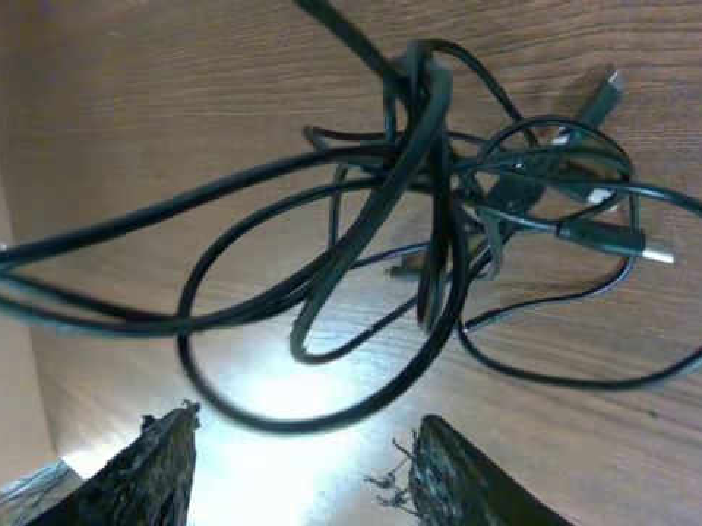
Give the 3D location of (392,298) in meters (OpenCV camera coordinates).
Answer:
(0.027, 0.024, 0.321)

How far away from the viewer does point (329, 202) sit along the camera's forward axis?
1.096ft

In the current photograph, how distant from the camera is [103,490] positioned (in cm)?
5.9

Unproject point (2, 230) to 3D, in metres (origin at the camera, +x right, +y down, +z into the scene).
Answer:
(-0.557, -0.053, 0.706)

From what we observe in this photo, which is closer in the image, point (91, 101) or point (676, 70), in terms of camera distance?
point (676, 70)

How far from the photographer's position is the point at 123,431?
2.017 ft

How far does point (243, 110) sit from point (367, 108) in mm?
116

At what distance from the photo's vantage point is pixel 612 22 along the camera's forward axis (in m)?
0.224

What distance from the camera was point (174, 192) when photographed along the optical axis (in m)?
0.438

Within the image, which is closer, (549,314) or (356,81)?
(549,314)

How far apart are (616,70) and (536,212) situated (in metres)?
0.073

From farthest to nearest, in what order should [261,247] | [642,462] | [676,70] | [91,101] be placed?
[91,101] > [261,247] > [642,462] > [676,70]

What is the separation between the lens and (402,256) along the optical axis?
12.21 inches

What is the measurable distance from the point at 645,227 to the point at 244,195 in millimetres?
273

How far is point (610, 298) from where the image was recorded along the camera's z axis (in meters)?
0.247

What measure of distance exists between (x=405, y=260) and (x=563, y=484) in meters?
0.157

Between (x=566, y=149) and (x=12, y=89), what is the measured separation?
27.89 inches

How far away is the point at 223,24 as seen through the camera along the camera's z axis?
14.16 inches

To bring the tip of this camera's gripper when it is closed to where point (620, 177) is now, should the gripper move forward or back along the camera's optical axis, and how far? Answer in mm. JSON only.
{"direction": "forward", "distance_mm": 138}

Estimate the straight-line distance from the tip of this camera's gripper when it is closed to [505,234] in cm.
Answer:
19.8

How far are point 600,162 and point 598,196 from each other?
16mm

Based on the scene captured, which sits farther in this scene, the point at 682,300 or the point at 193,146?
the point at 193,146

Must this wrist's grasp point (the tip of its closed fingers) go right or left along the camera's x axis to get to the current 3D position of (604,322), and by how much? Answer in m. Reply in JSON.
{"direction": "right", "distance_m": 0.136}

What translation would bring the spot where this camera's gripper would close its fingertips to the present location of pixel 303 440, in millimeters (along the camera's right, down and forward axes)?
(-33, 118, 310)

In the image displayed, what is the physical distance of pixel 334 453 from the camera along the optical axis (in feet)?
1.266

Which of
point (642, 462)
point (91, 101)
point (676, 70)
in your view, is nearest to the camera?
point (676, 70)

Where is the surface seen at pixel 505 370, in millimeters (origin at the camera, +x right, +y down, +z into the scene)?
(89, 63, 286)
